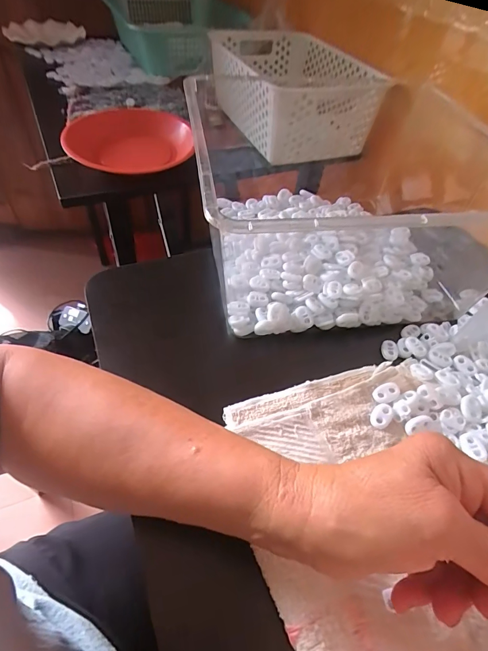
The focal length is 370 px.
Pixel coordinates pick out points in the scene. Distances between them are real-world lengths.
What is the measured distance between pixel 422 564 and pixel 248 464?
9.2cm

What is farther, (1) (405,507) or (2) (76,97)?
(2) (76,97)

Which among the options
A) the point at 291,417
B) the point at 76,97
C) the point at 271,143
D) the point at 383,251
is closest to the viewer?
the point at 291,417

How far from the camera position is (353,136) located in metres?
0.61

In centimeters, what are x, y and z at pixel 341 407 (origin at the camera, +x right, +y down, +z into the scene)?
(8.1, 6.8, 30.9)

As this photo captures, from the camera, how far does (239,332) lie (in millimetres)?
355

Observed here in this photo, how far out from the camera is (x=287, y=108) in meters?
0.53

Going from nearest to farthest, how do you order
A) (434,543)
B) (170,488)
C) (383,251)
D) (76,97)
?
(434,543)
(170,488)
(383,251)
(76,97)

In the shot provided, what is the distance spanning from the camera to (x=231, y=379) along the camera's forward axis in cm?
37.5

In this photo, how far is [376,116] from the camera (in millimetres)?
587

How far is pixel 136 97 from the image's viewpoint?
0.70 meters

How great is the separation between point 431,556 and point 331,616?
3.44 inches

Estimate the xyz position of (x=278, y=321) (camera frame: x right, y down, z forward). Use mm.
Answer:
(32, -3, 349)

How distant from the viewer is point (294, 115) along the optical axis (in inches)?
21.44

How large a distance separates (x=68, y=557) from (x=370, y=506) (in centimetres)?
33.8

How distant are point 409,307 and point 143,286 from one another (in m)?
0.28

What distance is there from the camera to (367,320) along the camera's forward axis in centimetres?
36.9

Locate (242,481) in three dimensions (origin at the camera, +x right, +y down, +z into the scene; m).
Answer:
(-0.001, 0.082, 0.196)

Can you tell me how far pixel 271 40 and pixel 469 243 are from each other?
1.906 feet

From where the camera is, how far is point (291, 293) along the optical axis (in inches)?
14.86

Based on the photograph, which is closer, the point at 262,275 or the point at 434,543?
the point at 434,543
